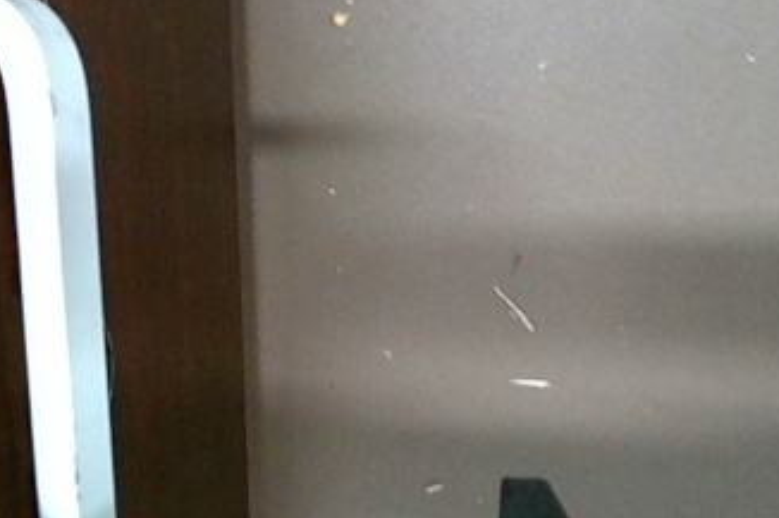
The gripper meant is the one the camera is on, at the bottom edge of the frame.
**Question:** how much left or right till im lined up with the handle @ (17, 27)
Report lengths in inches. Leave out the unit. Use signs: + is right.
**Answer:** -1.2

